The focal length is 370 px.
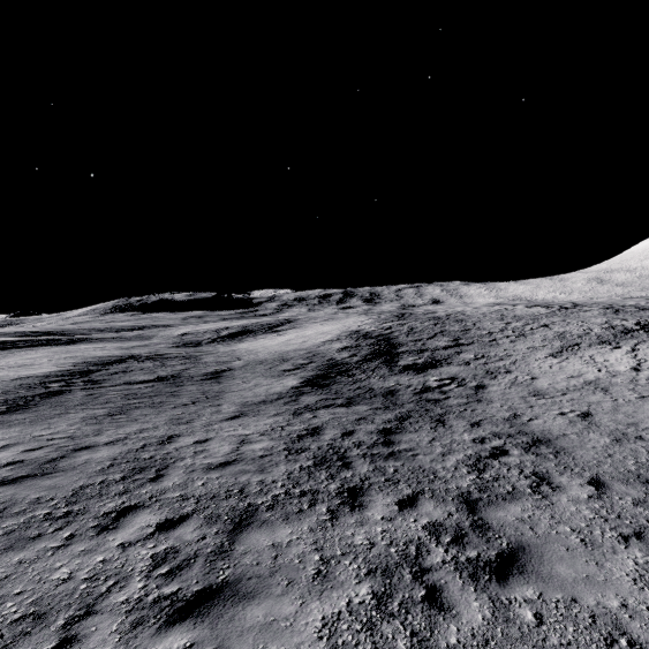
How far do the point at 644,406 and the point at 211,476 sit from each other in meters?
14.5

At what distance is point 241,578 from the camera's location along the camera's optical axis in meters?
4.73

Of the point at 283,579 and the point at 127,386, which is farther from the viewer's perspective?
the point at 127,386

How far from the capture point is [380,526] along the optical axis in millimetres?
6001

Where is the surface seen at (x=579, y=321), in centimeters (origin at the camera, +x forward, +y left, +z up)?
(3304, -2238, 20)

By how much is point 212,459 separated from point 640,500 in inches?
343

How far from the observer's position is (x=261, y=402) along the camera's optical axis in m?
14.3

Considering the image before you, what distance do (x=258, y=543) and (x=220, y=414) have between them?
25.8 ft

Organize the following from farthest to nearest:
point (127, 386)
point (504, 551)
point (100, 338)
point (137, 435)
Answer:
point (100, 338) → point (127, 386) → point (137, 435) → point (504, 551)

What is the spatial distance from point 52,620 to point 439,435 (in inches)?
365

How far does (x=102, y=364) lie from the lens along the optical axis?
22.2 m

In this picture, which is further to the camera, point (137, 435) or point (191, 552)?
point (137, 435)

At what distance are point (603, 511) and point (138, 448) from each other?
1005cm

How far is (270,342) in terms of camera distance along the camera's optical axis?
3249 cm

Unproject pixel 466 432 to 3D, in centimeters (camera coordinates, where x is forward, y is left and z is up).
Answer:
(1094, -417, -323)

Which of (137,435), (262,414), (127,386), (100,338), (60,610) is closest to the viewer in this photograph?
(60,610)

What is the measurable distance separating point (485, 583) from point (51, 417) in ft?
43.7

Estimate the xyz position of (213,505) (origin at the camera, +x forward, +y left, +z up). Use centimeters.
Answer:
(655, 200, -328)

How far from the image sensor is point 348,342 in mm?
28207

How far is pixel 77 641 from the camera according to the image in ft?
12.3

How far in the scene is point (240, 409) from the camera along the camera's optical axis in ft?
44.2

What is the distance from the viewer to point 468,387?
16.4 m

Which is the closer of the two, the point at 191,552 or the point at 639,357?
the point at 191,552
